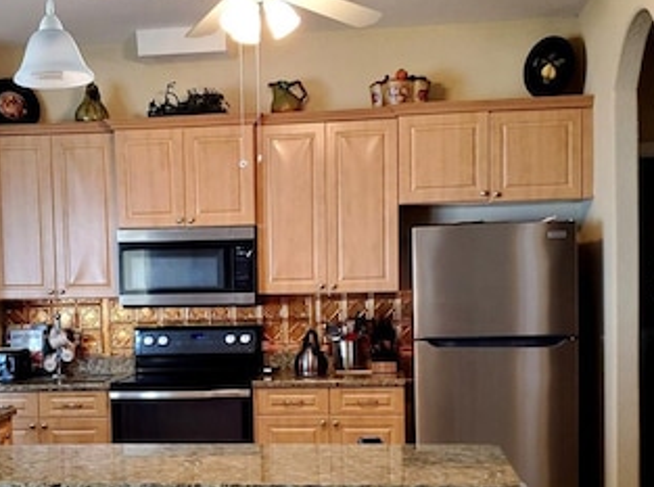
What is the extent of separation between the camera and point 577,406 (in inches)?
165

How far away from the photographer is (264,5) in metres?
3.23

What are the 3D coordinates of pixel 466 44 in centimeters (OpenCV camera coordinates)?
(75, -106, 489)

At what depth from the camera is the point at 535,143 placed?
14.9 ft

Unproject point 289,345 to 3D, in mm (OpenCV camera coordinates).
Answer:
(-218, 589, 4881)

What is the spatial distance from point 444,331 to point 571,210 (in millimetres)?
1126

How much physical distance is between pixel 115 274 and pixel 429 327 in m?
1.74

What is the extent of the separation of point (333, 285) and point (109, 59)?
72.4 inches

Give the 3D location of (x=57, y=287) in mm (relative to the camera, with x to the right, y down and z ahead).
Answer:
(-1507, 242, 4670)

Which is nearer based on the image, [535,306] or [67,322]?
[535,306]

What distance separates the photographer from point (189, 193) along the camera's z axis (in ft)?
15.1

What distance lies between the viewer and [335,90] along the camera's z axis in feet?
16.2

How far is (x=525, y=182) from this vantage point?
14.9ft

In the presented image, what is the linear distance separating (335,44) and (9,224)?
2.07 metres

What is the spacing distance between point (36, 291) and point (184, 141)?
118 cm

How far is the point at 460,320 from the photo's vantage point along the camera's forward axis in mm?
4194

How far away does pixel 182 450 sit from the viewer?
5.26ft

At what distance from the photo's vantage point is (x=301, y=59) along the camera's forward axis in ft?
16.2

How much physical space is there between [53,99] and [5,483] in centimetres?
398
